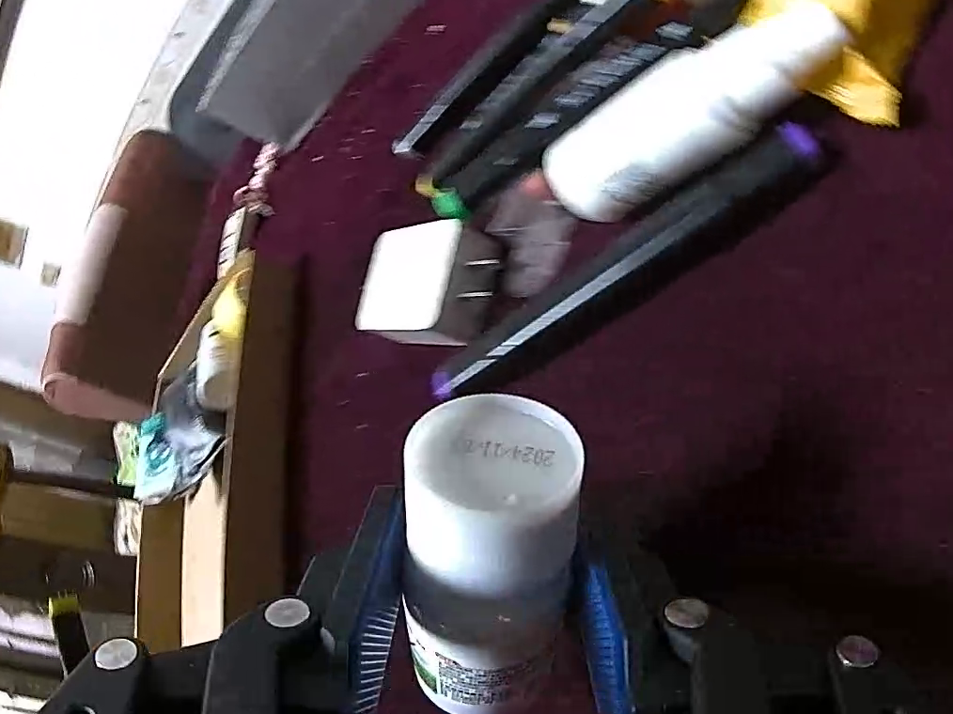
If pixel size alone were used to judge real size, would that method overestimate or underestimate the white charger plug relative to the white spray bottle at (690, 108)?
underestimate

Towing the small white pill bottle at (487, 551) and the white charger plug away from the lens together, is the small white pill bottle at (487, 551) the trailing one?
yes

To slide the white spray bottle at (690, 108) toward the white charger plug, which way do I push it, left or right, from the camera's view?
left

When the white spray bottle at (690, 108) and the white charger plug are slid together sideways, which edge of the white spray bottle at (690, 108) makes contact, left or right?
left

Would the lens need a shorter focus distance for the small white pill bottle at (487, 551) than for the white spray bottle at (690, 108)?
yes

